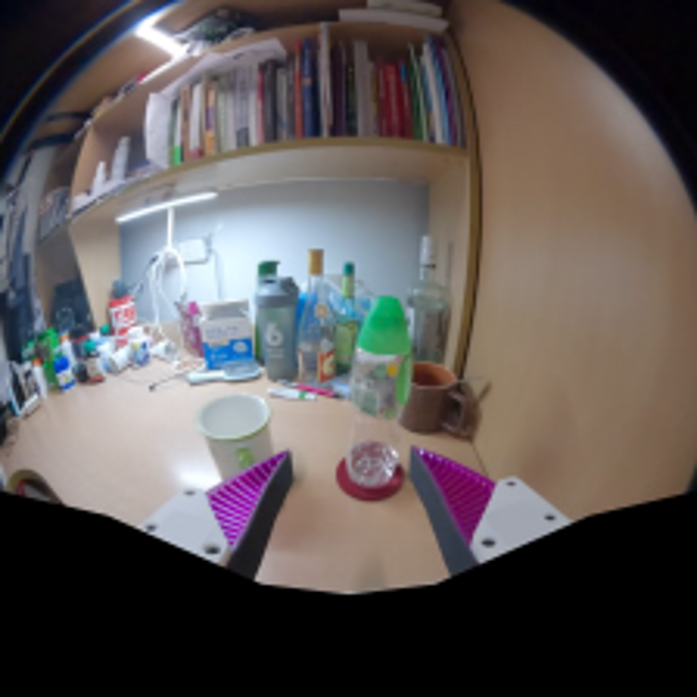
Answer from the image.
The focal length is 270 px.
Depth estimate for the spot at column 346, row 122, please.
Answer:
The camera is separated from the spot at column 346, row 122 by 325mm.
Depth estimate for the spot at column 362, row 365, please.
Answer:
The camera is separated from the spot at column 362, row 365 by 251mm.
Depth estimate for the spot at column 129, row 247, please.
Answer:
The camera is separated from the spot at column 129, row 247 by 708mm.
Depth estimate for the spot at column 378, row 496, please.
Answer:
The camera is separated from the spot at column 378, row 496 by 300mm.
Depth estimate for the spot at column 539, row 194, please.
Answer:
The camera is separated from the spot at column 539, row 194 by 208mm.
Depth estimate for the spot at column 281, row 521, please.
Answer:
The camera is separated from the spot at column 281, row 521 by 263mm.
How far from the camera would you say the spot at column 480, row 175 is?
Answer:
From where the picture was taken, the spot at column 480, row 175 is about 340mm away.
